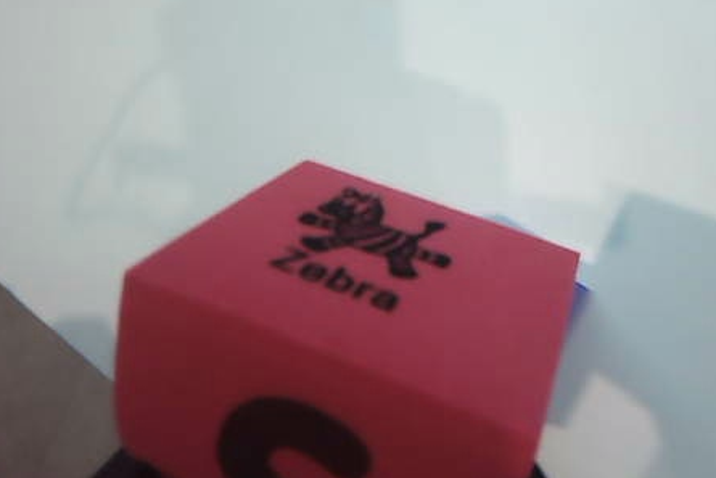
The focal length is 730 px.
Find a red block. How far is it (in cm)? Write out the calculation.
Position in the image: (345, 340)
Edge pixels: (123, 297), (540, 436)
Apparent size = sqrt((540 - 123)**2 + (436 - 297)**2) = 440 px
Real size ~ 4.8 cm
Depth = focal length * real size / apparent size = 730 * 4.8 / 440 = 8.0 cm
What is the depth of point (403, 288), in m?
0.094
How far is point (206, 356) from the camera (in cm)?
8.1
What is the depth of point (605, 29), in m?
0.249
